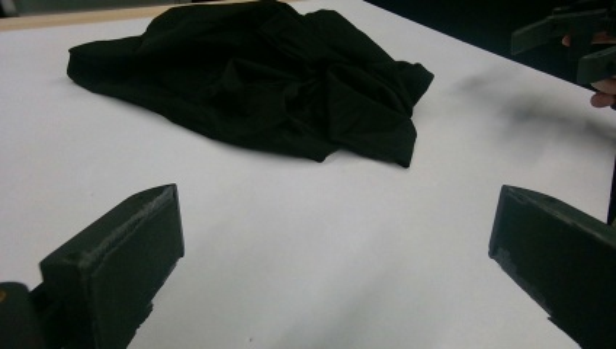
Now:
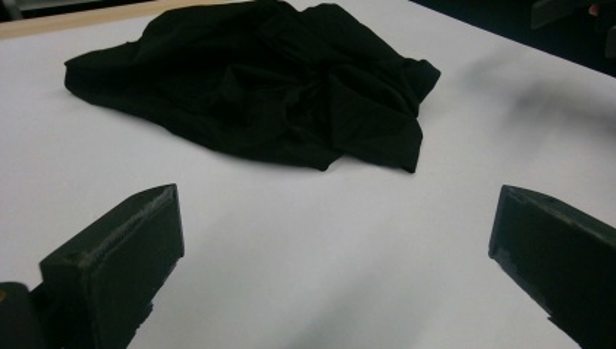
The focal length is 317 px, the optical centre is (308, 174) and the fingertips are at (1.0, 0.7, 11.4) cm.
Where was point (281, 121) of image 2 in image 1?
[280, 111]
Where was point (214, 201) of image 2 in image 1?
[213, 187]
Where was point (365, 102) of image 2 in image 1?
[361, 98]
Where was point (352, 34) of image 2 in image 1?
[349, 36]
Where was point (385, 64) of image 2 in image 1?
[381, 66]
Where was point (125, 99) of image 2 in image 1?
[127, 88]
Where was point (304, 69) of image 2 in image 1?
[303, 67]
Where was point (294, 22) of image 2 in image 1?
[294, 22]
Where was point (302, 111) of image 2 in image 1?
[301, 106]
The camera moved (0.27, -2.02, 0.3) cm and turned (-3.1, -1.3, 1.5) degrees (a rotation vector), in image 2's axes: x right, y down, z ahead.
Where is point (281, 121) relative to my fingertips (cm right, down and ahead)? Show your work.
Same point in image 1: (280, 111)
Lens distortion: small
With the camera's turn undone = (280, 111) rotated by (3.1, 1.3, -1.5) degrees = (285, 94)
Shift in y = 94 − 121 = -27 px
Pixels from centre = 94 − 174 = -80 px
Depth = (focal length × move down − pixels from centre × move ahead) / shift = (317 × (-2.02) − (-80) × 0.3) / (-27) = (-640.34 − (-24)) / (-27) = -616.34 / (-27) = 22.8 cm
Right of the camera = (x − centre x) × depth / focal length = (281 − 308) × 22.8 / 317 = -1.9 cm
Down from the camera = (y − centre y) × depth / focal length = (121 − 174) × 22.8 / 317 = -3.8 cm
Offset = (right, down, depth) − fingertips = (-1.9, -3.8, 22.8) − (1.0, 0.7, 11.4) = (-2.9, -4.5, 11.4) cm
Is that point where the fingertips would close? no
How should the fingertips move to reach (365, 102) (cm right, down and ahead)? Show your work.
Same point in image 1: (361, 98)
Lens distortion: small
With the camera's turn undone = (361, 98) rotated by (3.1, 1.3, -1.5) degrees = (367, 78)
Shift in y = 78 − 102 = -24 px
Pixels from centre = 78 − 174 = -96 px
Depth = (focal length × move down − pixels from centre × move ahead) / shift = (317 × (-2.02) − (-96) × 0.3) / (-24) = (-640.34 − (-28.8)) / (-24) = -611.54 / (-24) = 25.5 cm
Right of the camera = (x − centre x) × depth / focal length = (365 − 308) × 25.5 / 317 = 4.6 cm
Down from the camera = (y − centre y) × depth / focal length = (102 − 174) × 25.5 / 317 = -5.8 cm
Offset = (right, down, depth) − fingertips = (4.6, -5.8, 25.5) − (1.0, 0.7, 11.4) = (3.6, -6.5, 14.1) cm
Is that point where the fingertips would close? no
